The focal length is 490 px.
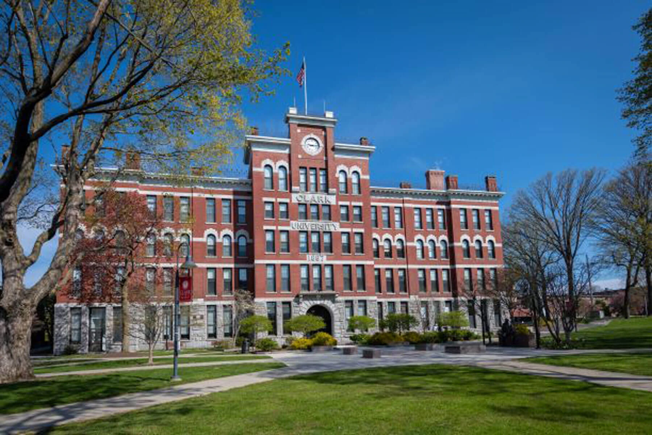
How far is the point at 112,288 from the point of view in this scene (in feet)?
109

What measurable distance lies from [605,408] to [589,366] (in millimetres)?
7439

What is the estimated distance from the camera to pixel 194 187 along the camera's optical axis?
42.1 metres

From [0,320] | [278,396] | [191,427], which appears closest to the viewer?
[191,427]

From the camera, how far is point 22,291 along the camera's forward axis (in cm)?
1620

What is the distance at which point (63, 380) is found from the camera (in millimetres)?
16094

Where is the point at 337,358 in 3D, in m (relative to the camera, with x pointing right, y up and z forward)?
(0.55, -6.79, 23.78)

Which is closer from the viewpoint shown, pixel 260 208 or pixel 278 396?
pixel 278 396

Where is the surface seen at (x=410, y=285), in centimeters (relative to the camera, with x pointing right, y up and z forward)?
(844, -681, 4953)

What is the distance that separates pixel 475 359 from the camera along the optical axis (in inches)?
810

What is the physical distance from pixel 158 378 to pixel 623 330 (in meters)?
35.9

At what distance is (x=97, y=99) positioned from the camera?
15133mm

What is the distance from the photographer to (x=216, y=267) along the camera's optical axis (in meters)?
42.6

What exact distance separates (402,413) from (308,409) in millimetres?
1962

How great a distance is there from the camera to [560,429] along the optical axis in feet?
25.4

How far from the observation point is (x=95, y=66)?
15.3 meters

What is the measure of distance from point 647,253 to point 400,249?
21.9 m

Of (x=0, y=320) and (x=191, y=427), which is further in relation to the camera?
(x=0, y=320)

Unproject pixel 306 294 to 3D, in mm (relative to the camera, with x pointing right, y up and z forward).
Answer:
(-1685, -6539, 42188)

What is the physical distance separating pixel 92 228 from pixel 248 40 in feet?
76.1

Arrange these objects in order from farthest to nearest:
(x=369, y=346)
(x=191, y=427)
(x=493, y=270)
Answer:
1. (x=493, y=270)
2. (x=369, y=346)
3. (x=191, y=427)

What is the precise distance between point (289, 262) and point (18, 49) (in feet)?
105

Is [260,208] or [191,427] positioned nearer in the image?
[191,427]
